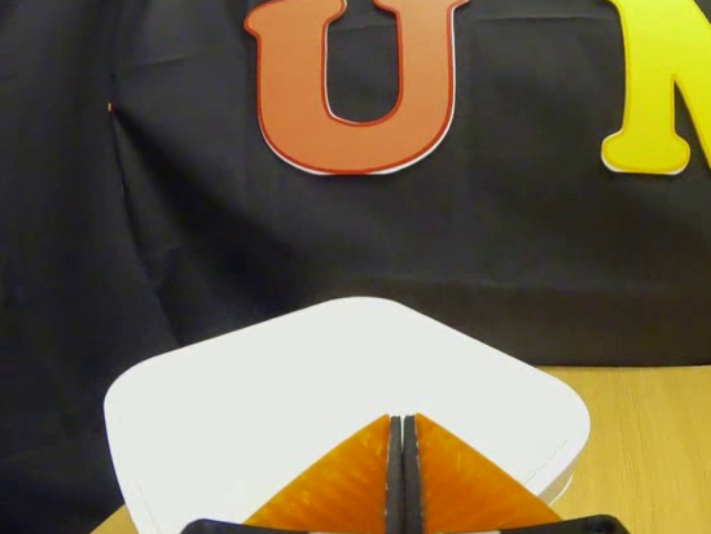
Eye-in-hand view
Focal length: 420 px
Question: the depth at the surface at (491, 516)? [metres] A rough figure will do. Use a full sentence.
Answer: From the lens, the surface at (491, 516) is about 0.08 metres away.

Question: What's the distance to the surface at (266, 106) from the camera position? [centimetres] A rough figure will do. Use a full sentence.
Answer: The surface at (266, 106) appears at a camera distance of 51 centimetres.

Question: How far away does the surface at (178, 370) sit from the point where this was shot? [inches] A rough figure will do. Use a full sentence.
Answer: Along the camera's viewing axis, the surface at (178, 370) is 9 inches out.

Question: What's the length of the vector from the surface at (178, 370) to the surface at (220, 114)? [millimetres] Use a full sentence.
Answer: The distance separating the surface at (178, 370) and the surface at (220, 114) is roughly 453 millimetres.

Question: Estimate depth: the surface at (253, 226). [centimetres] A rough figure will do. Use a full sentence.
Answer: The range from the camera to the surface at (253, 226) is 58 centimetres.

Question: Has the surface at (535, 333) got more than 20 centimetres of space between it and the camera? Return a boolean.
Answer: True

